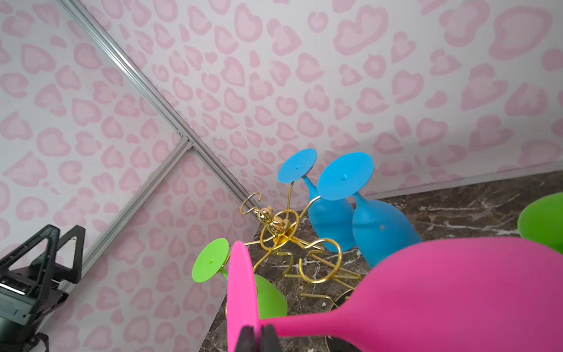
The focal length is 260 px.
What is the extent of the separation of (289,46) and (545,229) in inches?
19.79

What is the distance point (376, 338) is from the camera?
118 mm

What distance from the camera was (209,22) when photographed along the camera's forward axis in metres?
0.617

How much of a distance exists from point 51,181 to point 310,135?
2.201 feet

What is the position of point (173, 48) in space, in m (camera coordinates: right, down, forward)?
(-0.295, -0.320, 0.698)

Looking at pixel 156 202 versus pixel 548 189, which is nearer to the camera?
pixel 548 189

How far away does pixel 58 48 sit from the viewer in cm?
66.3

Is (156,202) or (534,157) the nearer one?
(534,157)

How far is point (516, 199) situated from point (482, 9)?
312 millimetres

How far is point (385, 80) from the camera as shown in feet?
1.849

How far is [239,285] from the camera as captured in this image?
0.358ft

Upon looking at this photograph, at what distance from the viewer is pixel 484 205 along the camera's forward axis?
1.794 feet

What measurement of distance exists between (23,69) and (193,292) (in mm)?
731

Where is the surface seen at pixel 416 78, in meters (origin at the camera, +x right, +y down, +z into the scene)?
(0.254, -0.172, 0.540)

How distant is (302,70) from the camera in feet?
2.016

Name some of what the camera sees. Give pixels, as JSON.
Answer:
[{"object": "bowl", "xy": [490, 320]}]

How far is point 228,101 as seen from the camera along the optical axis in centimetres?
74.9

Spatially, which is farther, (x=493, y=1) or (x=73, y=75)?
(x=73, y=75)
